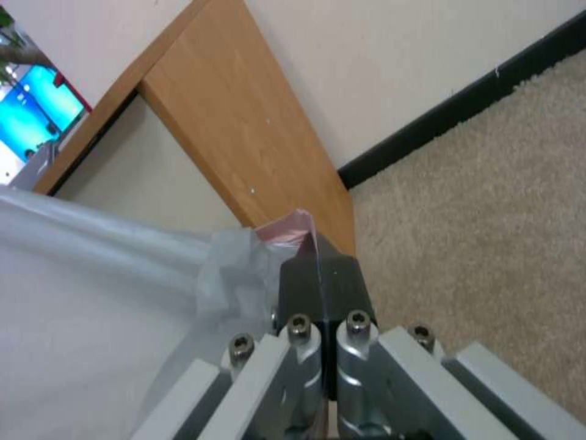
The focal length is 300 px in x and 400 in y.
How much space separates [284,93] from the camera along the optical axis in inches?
21.80

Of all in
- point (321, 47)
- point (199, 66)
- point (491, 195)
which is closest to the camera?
point (199, 66)

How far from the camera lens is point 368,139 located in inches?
28.28

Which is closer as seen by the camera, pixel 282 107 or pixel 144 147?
pixel 144 147

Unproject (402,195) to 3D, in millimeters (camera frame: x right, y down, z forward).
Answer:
(226, -42, 625)

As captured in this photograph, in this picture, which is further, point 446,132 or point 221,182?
point 446,132

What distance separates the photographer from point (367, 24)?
0.582m

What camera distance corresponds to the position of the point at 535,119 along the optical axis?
52.5cm

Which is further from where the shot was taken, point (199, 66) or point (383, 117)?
point (383, 117)

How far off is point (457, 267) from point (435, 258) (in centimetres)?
3.9

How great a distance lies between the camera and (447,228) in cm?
52.1

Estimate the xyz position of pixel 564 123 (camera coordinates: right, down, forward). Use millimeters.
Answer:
(445, -122, 488)

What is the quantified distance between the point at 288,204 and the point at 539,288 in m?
0.348

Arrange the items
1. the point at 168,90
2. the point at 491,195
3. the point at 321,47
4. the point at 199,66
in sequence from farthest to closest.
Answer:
the point at 321,47
the point at 491,195
the point at 199,66
the point at 168,90

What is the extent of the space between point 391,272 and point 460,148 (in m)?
0.244

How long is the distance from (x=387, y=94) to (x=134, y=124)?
0.535m

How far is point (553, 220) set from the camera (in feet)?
1.395

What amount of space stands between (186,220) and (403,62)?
0.504 metres

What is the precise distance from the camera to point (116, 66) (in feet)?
2.096

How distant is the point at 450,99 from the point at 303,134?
13.57 inches

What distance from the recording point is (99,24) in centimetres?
59.5

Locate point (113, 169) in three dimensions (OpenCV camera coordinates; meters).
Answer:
(-0.197, -0.043, 0.323)

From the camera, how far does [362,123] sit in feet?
2.285
